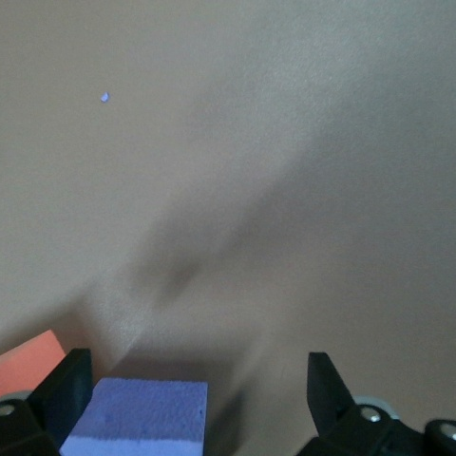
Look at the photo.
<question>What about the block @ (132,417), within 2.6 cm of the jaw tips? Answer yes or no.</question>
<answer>no</answer>
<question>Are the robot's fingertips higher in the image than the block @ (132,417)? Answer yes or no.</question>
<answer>yes</answer>
